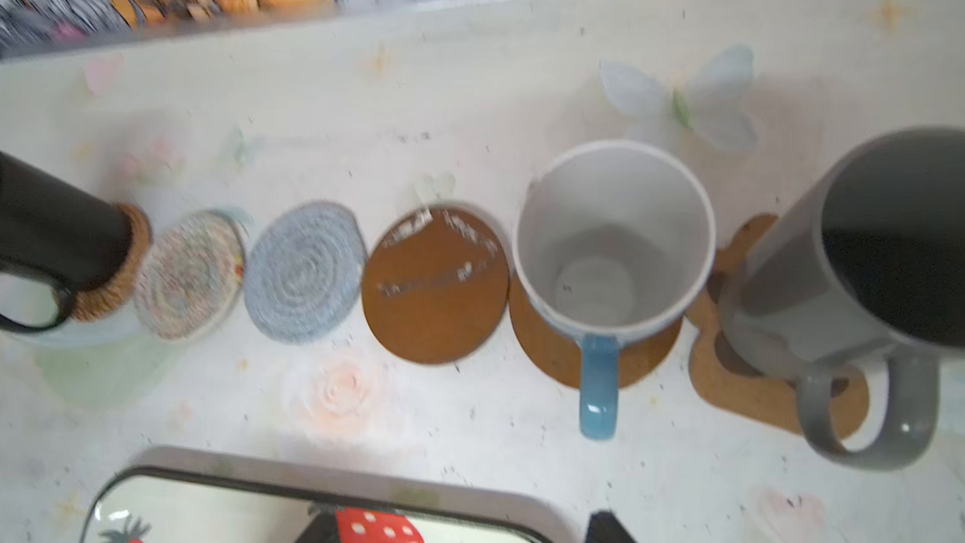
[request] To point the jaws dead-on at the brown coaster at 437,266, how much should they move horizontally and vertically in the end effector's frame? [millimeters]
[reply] left 14, down 38
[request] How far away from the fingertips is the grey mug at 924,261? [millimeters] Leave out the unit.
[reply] 237
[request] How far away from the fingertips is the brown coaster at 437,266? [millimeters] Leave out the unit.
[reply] 227
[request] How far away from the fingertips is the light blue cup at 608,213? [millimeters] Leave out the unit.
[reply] 185
